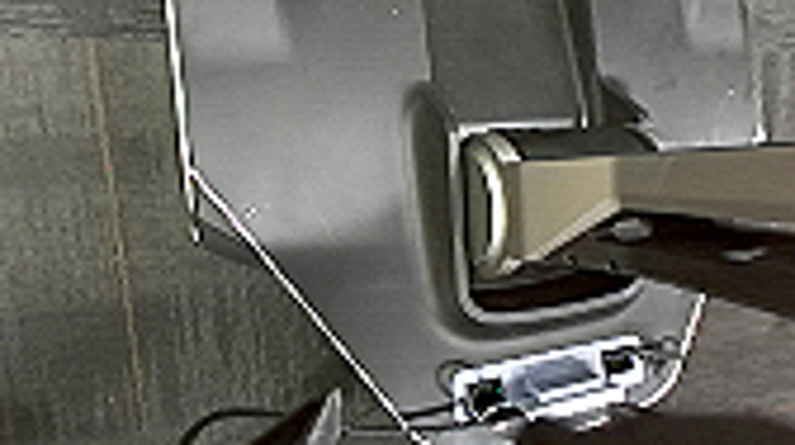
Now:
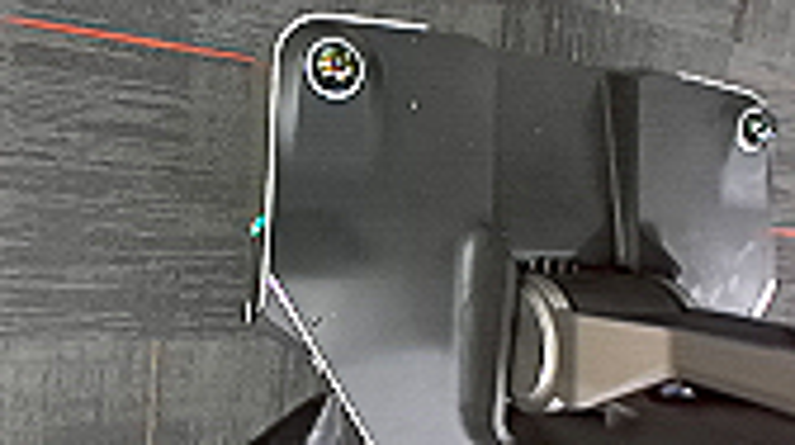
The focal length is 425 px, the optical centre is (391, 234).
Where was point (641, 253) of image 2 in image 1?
[606, 110]
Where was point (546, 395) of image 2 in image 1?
[499, 253]
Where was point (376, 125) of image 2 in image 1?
out of view
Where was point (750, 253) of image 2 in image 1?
[731, 98]
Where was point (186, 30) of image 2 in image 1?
out of view
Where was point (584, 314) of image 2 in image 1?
[531, 155]
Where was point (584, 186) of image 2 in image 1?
[536, 50]
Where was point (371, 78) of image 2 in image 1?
out of view
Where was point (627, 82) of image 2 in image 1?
out of view
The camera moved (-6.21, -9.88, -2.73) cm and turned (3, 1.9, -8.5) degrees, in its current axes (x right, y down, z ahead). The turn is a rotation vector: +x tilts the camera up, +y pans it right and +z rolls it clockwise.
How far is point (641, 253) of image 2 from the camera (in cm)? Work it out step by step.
Match in image 1: (606, 110)
Lens distortion: small
With the camera's turn undone = (606, 110) rotated by (-3, -1.9, 8.5) degrees = (600, 167)
Shift in y = 167 − 253 = -86 px
Pixels from centre = 167 − 234 = -67 px
Depth = (focal length × move down − pixels from centre × move ahead) ÷ shift = (425 × (-9.88) − (-67) × (-2.73)) ÷ (-86) = (-4199 − 182.91) ÷ (-86) = -4381.91 ÷ (-86) = 51.0 cm
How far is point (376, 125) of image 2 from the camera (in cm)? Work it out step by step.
Match in image 1: out of view, so can't triangulate
Estimated depth ≈ 40.9 cm
